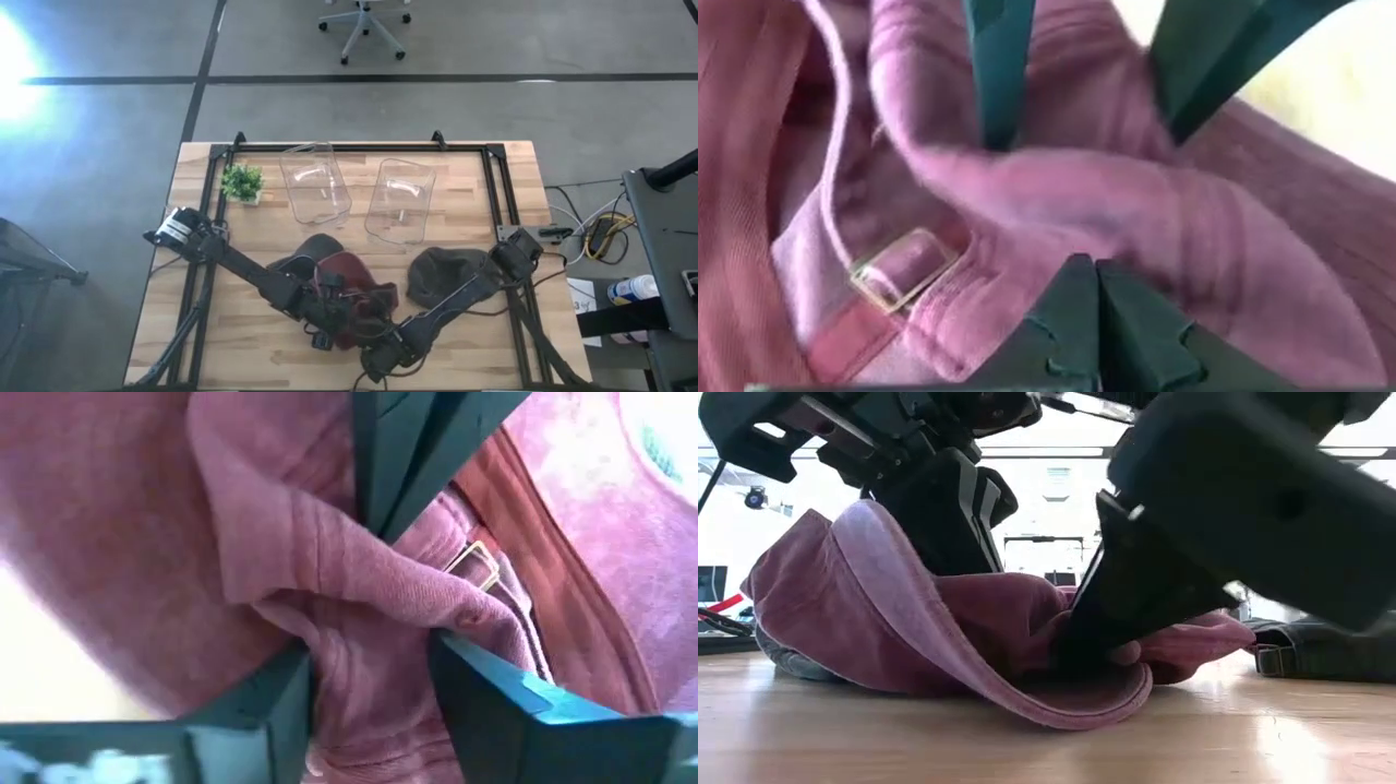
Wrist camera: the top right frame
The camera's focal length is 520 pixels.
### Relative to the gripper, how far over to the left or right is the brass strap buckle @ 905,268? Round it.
Left: 5 centimetres.

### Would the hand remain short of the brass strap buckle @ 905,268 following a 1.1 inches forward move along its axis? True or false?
False.

